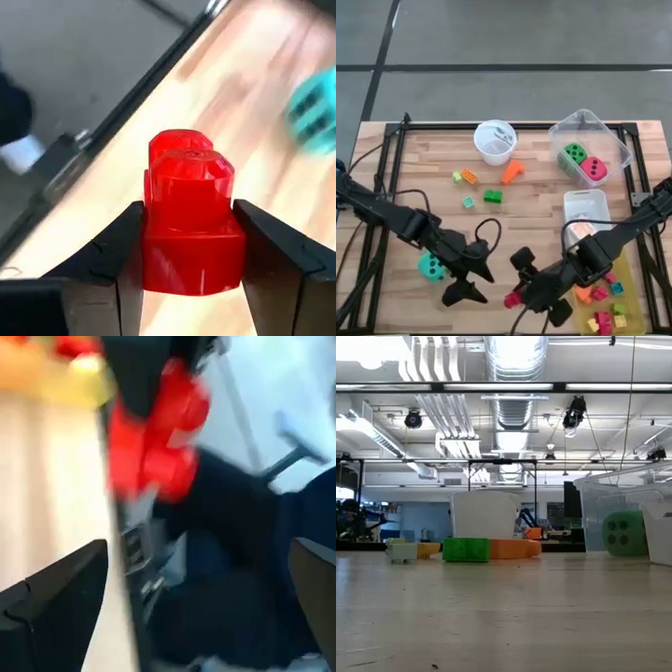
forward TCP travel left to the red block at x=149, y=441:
0.046 meters
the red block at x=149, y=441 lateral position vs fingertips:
left: 0.021 meters
